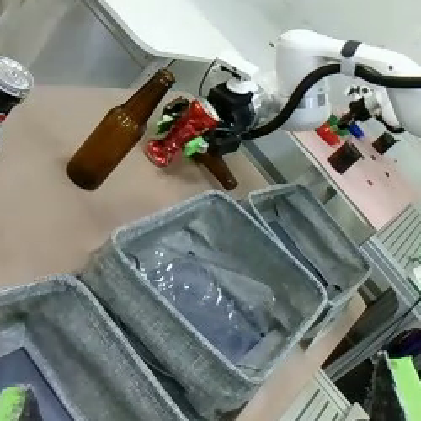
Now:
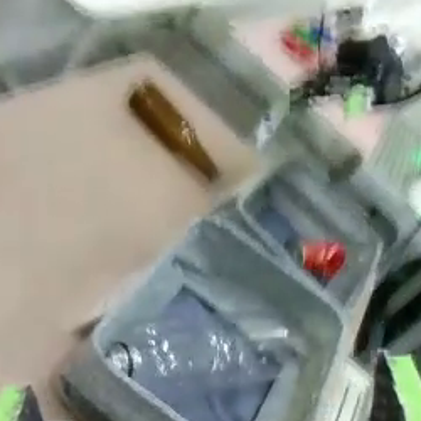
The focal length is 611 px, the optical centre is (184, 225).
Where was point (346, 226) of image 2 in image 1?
[340, 250]
